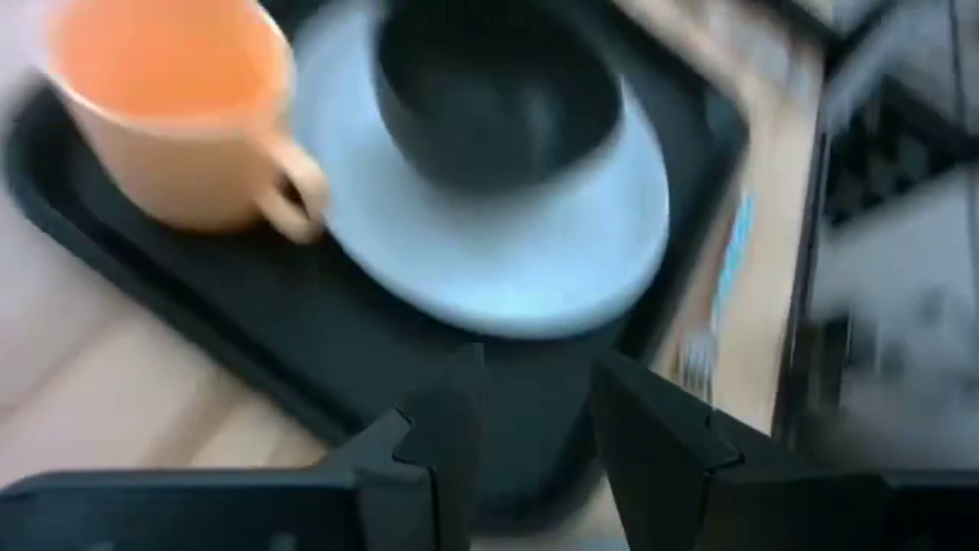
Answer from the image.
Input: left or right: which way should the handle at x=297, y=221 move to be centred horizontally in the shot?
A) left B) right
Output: B
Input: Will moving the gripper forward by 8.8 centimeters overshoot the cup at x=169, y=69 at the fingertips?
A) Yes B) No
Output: B
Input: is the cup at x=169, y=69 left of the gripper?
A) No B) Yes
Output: B
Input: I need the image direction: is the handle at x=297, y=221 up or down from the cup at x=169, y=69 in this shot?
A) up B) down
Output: B
